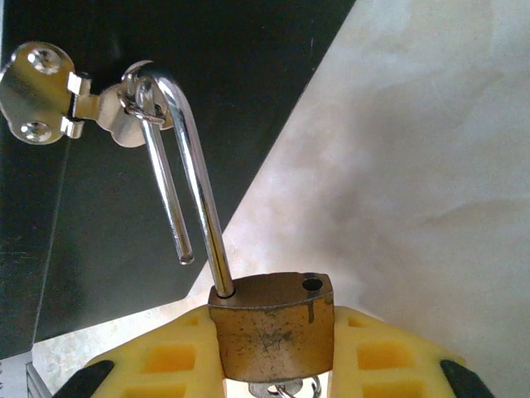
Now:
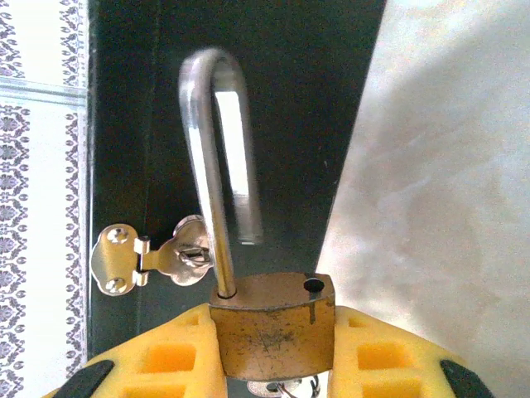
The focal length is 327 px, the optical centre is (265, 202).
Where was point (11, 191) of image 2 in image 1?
out of view
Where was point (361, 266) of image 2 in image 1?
[340, 79]
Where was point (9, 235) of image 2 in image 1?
out of view
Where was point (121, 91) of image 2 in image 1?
out of view
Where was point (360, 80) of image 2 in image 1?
out of view
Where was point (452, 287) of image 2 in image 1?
[448, 76]
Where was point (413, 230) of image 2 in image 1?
[413, 23]
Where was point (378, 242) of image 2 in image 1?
[366, 46]
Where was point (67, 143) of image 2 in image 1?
out of view
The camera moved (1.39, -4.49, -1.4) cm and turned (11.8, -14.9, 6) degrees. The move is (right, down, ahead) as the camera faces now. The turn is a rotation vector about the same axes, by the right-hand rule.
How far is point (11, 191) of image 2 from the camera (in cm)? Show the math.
Match in image 1: out of view, so can't triangulate
Depth by eye ≈ 61.1 cm
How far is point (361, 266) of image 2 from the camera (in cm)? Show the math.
Match in image 1: (340, 79)
Lens distortion: small
Without the rotation = (340, 79) rotated by (-11.8, 14.9, -6) degrees = (419, 132)
Shift in y = 132 − 266 = -134 px
Pixels from centre = 132 − 202 = -70 px
Depth = (focal length × move down − pixels from centre × move ahead) ÷ shift = (327 × (-4.49) − (-70) × (-1.4)) ÷ (-134) = (-1468.23 − 98) ÷ (-134) = -1566.23 ÷ (-134) = 11.7 cm
